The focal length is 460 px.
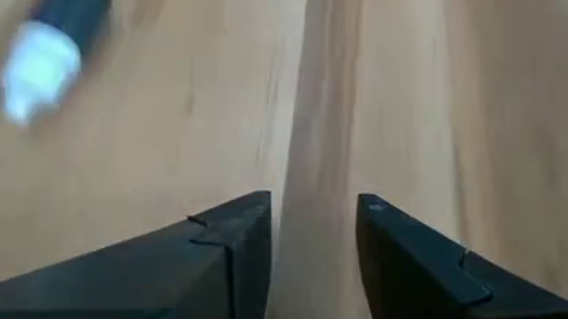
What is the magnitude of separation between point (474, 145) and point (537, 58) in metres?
0.042

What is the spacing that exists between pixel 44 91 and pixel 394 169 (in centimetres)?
10.0

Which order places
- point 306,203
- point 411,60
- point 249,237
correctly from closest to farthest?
1. point 249,237
2. point 306,203
3. point 411,60

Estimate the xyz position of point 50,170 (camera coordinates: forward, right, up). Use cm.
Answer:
(12.8, -6.5, -0.3)

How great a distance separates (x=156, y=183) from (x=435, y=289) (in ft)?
0.275

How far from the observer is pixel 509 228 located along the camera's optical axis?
0.121m

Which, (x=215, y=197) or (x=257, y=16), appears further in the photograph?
(x=257, y=16)

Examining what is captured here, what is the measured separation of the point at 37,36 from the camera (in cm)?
12.9

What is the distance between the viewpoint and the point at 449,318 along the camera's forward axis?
6.3 cm

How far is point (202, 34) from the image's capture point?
154mm

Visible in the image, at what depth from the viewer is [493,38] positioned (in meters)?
0.151

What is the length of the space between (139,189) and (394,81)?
8.3 centimetres

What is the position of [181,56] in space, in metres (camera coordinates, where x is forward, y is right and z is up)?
(0.149, -0.034, 0.034)

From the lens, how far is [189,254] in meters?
0.061

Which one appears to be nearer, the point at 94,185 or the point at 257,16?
the point at 94,185

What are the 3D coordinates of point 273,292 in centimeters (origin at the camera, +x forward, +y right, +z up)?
(11.4, -0.3, -3.2)

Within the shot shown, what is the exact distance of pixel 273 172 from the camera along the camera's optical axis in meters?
0.129

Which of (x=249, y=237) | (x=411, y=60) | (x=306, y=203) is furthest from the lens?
(x=411, y=60)

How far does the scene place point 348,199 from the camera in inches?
4.94

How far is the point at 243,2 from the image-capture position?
161 millimetres

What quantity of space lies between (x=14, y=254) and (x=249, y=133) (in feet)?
0.226

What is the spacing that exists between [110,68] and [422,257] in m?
0.116

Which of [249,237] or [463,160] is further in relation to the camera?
[463,160]
